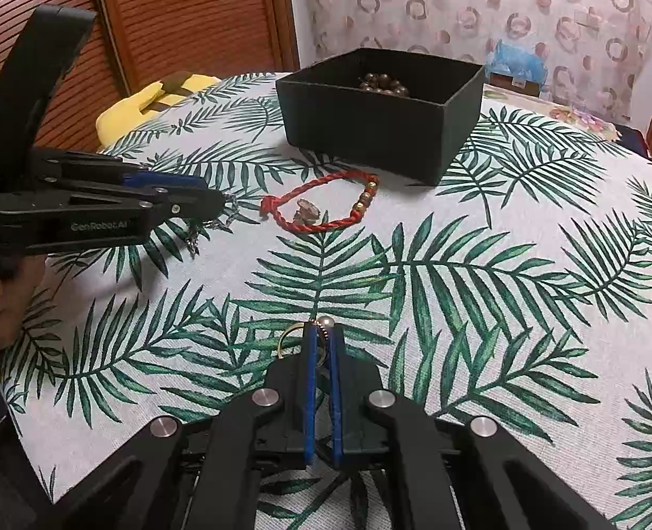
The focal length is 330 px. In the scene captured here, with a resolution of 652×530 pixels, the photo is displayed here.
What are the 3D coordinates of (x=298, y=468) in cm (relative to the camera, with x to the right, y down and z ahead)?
(-0.7, 5.0, 6.8)

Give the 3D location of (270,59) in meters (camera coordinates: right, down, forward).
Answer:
(-0.232, -0.861, 1.158)

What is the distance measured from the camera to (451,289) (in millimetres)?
147

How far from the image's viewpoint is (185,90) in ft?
2.072

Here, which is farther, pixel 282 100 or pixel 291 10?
pixel 291 10

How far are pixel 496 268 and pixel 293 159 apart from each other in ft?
0.539

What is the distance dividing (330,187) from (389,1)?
6.831 feet

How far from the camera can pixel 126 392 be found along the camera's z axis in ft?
0.406

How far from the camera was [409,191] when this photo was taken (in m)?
0.198

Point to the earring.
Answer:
(326,322)

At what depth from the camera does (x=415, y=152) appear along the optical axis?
0.189m

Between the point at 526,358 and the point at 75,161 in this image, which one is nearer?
the point at 526,358

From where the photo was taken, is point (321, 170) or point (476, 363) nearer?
point (476, 363)

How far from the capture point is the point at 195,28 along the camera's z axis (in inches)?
31.24

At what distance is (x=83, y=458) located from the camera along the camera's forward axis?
9.9 cm

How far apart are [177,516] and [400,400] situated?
0.208 feet

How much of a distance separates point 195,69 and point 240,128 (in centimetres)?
84.9

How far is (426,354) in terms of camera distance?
0.416 feet
